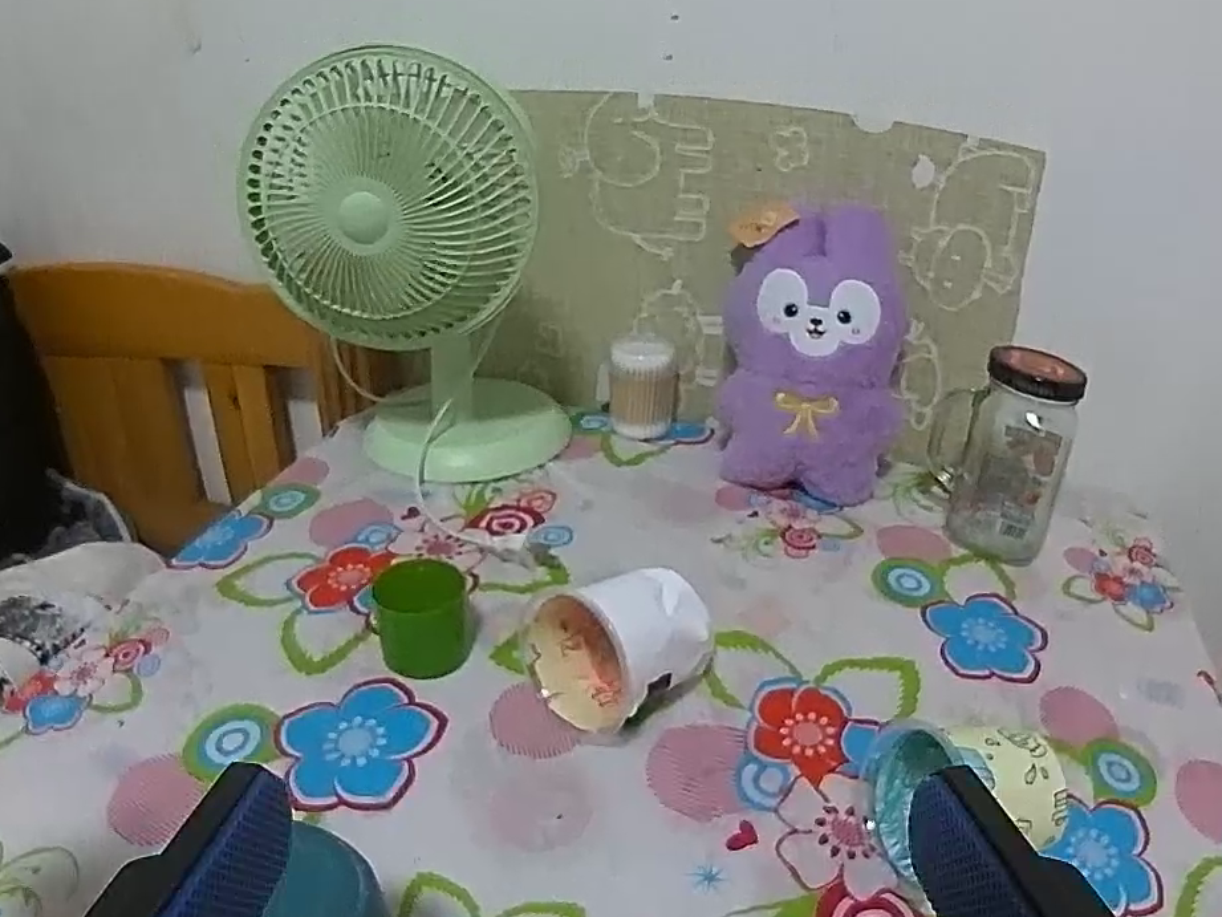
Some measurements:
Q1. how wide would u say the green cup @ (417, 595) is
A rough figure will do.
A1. The estimated width of the green cup @ (417, 595) is 5 centimeters.

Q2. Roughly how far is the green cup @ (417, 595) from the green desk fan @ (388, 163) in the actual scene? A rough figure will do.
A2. The actual distance between the green cup @ (417, 595) and the green desk fan @ (388, 163) is close to 27 centimeters.

